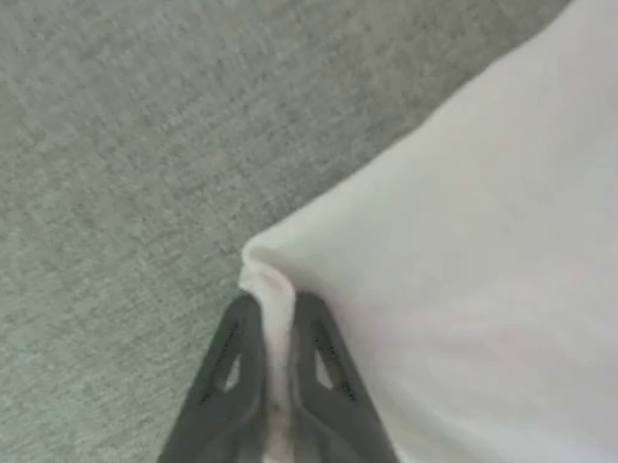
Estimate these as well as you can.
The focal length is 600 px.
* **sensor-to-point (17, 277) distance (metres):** 0.11
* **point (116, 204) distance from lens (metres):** 0.10
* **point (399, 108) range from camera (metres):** 0.09
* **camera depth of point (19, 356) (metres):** 0.11
